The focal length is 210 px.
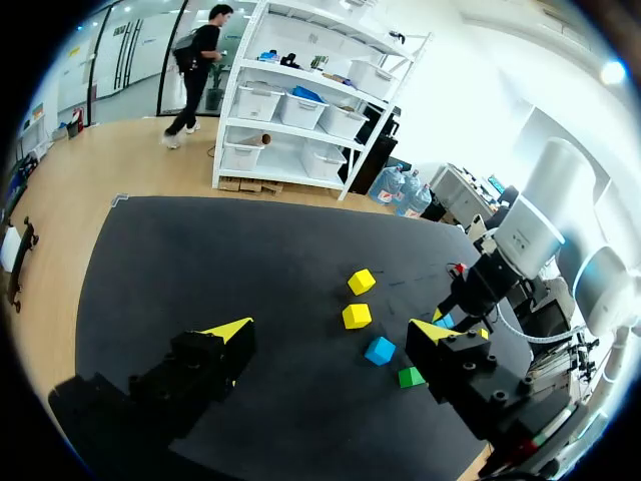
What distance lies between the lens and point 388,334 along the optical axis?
1.070 ft

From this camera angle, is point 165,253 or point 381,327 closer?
point 165,253

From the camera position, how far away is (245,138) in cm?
127.7

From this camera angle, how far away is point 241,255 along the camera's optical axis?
0.315m

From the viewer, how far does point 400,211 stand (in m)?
2.126

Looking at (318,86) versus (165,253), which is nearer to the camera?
(165,253)

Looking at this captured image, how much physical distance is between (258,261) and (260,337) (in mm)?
124

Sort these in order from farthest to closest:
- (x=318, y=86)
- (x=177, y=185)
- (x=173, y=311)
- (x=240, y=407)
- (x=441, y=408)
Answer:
1. (x=318, y=86)
2. (x=177, y=185)
3. (x=441, y=408)
4. (x=173, y=311)
5. (x=240, y=407)

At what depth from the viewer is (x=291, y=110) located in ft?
3.780

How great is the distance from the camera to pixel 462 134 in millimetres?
2023

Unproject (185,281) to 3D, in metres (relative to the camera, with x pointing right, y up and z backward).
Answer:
(-0.204, -0.051, -0.245)

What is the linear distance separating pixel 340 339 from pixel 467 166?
10.304ft

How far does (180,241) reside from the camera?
277mm

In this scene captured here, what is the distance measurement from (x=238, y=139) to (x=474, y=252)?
1565mm

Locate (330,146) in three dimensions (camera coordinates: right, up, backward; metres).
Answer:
(-0.001, 0.847, -1.683)

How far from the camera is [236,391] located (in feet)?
0.610

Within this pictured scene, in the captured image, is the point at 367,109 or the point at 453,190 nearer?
the point at 367,109

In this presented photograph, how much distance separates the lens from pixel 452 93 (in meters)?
1.614

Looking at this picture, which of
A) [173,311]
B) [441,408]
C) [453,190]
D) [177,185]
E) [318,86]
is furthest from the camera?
[453,190]

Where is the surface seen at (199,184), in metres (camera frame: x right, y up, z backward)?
(-0.986, 0.455, -1.332)

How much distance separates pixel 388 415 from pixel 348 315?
0.572ft

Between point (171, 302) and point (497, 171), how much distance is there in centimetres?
363.1

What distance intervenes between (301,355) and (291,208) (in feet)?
0.955
